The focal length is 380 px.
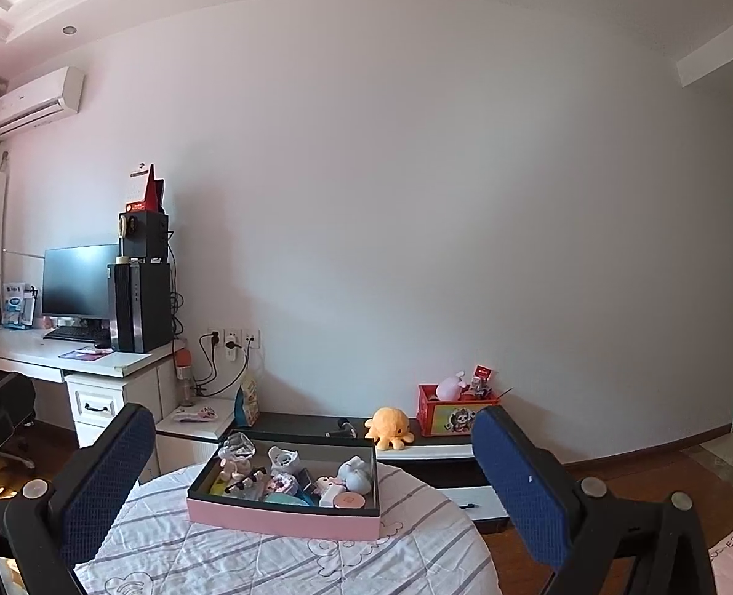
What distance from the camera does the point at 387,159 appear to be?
1.619 m

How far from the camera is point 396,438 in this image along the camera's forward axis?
4.530ft

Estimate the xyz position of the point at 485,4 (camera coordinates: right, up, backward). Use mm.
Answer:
(737, 1604, -1568)

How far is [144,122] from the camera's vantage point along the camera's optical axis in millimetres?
1561

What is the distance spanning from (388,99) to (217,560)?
1.789 meters

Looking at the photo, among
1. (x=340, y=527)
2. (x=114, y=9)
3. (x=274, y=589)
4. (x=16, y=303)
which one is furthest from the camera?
(x=16, y=303)

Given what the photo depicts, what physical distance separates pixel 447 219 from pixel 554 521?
165.1 centimetres

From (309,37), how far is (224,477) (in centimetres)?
190.9

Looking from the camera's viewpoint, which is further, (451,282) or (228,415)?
(451,282)

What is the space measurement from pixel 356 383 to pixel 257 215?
0.868m

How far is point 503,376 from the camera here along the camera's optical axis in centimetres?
168.7

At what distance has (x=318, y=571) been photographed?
0.382 meters

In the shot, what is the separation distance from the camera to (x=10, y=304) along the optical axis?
1.530 metres

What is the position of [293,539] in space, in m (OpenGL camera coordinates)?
(-0.091, -0.338, -0.445)

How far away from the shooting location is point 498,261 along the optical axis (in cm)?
165.9

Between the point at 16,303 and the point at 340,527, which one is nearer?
the point at 340,527

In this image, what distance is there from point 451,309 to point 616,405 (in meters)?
1.173

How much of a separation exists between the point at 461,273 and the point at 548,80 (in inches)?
46.63

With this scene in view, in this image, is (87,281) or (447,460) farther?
(87,281)

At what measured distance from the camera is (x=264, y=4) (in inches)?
60.65

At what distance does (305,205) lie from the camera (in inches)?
63.57

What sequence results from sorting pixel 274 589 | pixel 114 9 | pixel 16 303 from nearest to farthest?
pixel 274 589, pixel 114 9, pixel 16 303

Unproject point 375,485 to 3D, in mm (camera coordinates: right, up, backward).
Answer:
(21, -283, -527)
